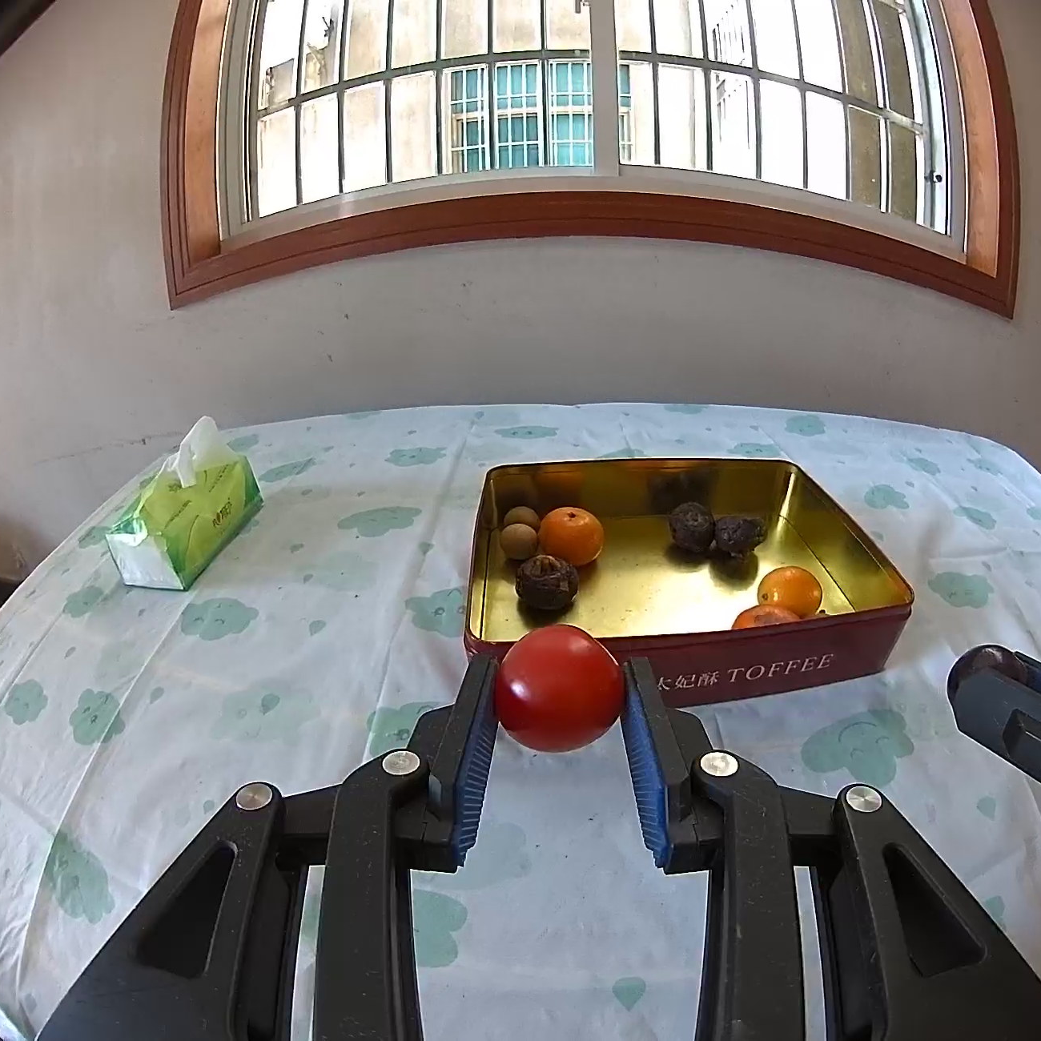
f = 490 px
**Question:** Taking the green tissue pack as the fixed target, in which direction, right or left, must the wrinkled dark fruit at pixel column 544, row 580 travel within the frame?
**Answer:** left

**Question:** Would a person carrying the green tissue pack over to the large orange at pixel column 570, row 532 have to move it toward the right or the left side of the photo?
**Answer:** right

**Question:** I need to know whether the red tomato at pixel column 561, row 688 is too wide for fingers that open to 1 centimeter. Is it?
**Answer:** yes

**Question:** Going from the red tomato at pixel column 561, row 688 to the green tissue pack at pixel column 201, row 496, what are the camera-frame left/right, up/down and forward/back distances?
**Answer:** 29.6 centimeters to the left, 7.0 centimeters up and 22.3 centimeters forward

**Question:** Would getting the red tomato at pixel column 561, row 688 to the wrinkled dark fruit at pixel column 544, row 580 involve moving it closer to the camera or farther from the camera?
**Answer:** farther

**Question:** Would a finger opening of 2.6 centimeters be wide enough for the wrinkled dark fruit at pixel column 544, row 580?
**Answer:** no

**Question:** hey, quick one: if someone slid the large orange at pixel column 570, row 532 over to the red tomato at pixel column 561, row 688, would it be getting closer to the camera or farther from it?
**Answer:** closer

